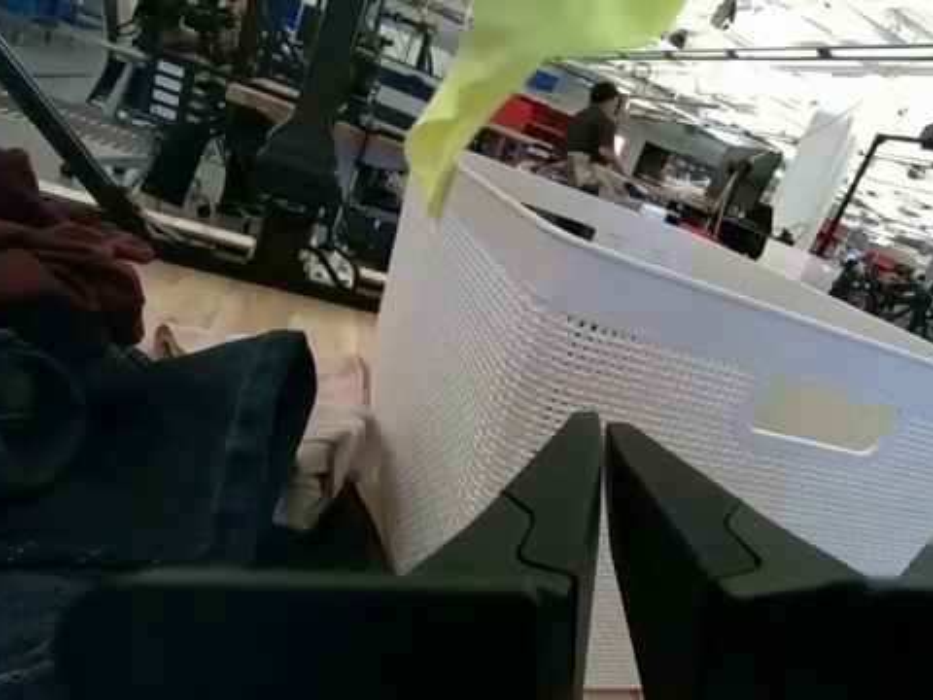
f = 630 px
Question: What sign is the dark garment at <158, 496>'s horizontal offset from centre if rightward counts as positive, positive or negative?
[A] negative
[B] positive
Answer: A

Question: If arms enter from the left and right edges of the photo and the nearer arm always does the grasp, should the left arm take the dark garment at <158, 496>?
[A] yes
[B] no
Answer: A

